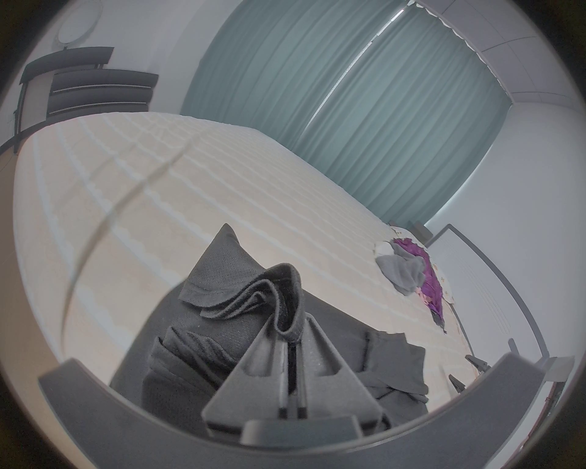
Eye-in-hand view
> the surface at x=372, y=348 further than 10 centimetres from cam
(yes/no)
Yes.
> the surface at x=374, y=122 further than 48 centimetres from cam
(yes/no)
Yes.
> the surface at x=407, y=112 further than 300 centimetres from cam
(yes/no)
No.
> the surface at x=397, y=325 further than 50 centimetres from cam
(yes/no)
No.
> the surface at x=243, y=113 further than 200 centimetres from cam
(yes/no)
No.
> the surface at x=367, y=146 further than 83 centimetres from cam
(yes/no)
Yes.
